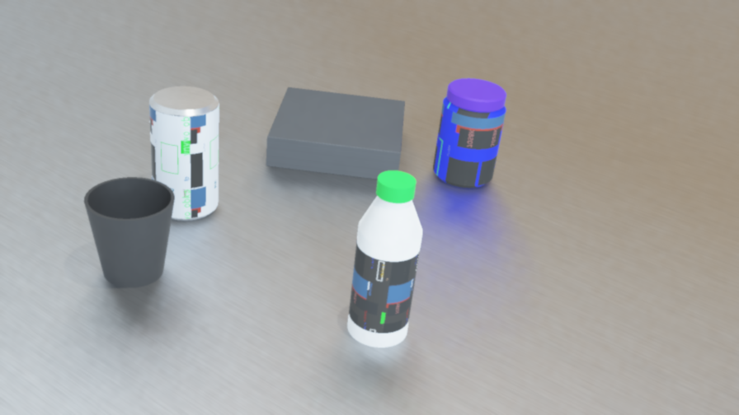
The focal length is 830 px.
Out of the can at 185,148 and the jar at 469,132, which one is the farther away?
jar
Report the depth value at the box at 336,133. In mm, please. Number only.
966
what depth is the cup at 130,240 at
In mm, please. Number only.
703
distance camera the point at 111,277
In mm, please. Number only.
734
